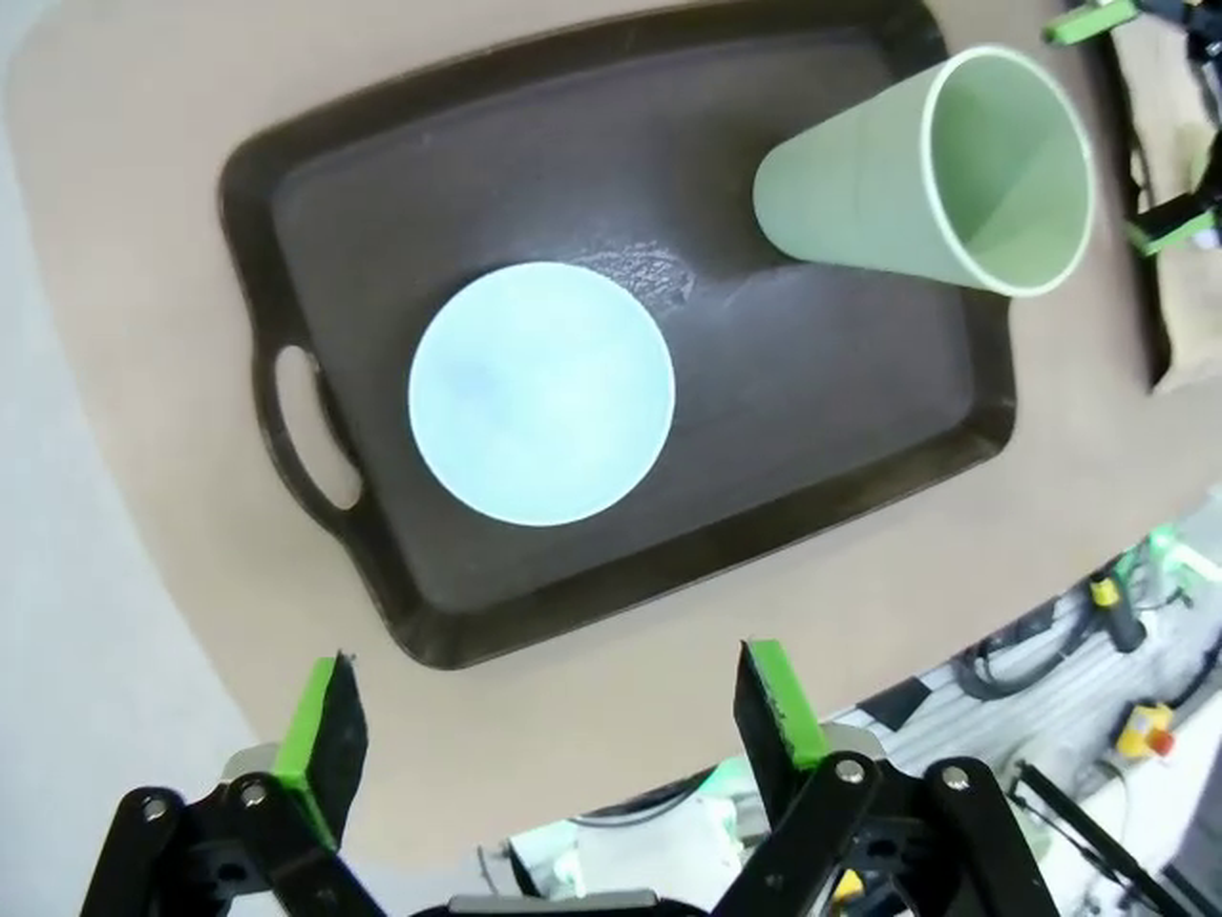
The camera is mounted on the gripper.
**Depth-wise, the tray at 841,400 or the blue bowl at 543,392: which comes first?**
the blue bowl

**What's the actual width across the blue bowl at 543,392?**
11.5 centimeters

